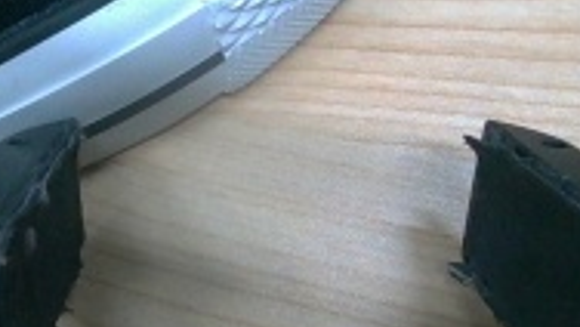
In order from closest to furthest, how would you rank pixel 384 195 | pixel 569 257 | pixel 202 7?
1. pixel 569 257
2. pixel 202 7
3. pixel 384 195

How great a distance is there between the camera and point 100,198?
11.5 centimetres

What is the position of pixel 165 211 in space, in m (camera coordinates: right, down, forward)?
(-0.022, 0.008, 0.115)

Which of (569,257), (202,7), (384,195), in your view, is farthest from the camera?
(384,195)

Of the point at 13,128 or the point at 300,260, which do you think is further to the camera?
the point at 300,260

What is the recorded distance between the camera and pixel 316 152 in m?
0.12

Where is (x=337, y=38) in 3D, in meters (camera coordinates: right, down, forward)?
(0.009, -0.025, 0.134)

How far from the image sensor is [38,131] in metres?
0.09

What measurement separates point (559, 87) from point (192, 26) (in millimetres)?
73

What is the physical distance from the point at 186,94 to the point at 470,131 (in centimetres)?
5.3

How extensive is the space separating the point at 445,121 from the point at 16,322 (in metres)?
0.09

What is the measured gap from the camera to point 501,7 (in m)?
0.14

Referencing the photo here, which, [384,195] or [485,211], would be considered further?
[384,195]

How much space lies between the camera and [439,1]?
139mm

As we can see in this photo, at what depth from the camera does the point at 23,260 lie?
6.9cm

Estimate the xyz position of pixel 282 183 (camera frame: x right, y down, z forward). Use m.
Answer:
(-0.002, 0.003, 0.119)

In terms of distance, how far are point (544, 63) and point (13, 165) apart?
10.1 centimetres

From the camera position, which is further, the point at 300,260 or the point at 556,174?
the point at 300,260

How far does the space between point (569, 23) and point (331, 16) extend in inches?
1.86

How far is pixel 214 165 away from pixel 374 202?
29mm

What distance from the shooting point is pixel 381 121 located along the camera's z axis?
12.7 centimetres

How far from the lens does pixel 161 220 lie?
114 mm

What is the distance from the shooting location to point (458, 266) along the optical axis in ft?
0.38
